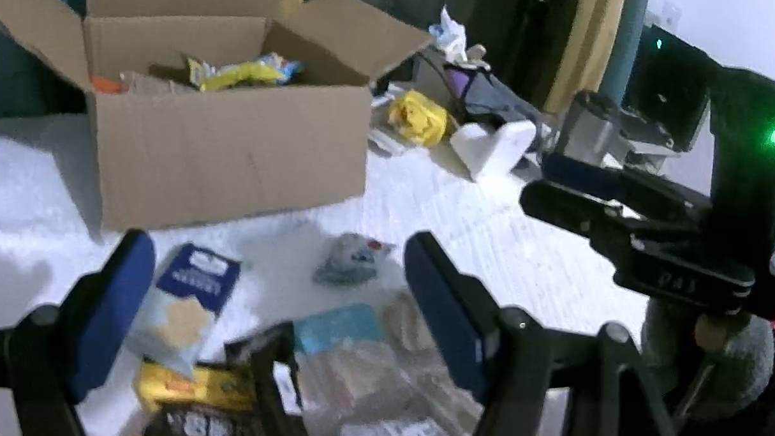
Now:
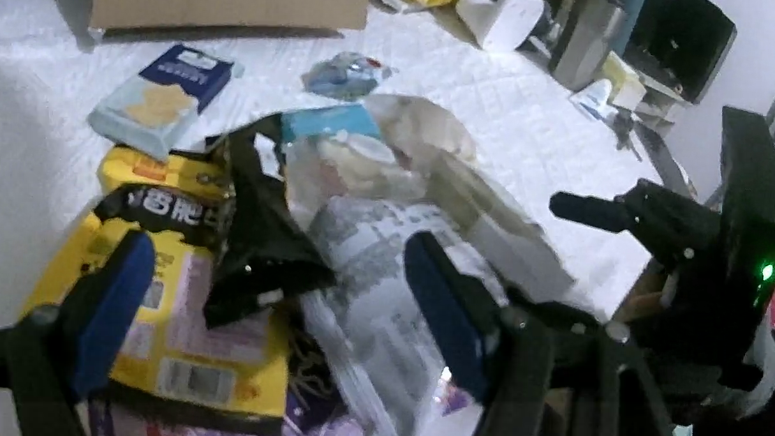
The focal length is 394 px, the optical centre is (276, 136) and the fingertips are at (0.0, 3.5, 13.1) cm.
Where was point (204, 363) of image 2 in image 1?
out of view
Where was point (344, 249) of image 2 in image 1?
out of view
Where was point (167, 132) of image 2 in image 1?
[192, 353]
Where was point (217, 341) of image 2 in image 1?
out of view
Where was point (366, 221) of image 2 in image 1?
out of view
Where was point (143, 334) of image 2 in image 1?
out of view
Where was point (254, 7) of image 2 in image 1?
[258, 200]
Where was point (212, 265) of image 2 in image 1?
out of view
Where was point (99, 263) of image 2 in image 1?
out of view
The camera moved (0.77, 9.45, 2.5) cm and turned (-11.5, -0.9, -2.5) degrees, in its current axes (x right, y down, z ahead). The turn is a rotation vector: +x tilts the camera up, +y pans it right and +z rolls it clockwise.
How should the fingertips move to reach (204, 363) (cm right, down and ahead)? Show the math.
Same point in image 1: out of view, so can't triangulate
Depth ≈ 13.4 cm
Right of the camera ≈ -2.8 cm
Down from the camera ≈ 8.9 cm
Offset = (right, down, depth) - fingertips = (-2.8, 8.9, 13.4) - (0.0, 3.5, 13.1) = (-2.8, 5.4, 0.3) cm
Between the fingers? no
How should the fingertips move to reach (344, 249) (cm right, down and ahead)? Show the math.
Same point in image 1: out of view, so can't triangulate
Depth ≈ 14.8 cm
Right of the camera ≈ 2.7 cm
Down from the camera ≈ 4.4 cm
Offset = (right, down, depth) - fingertips = (2.7, 4.4, 14.8) - (0.0, 3.5, 13.1) = (2.7, 0.9, 1.7) cm
Between the fingers? maybe
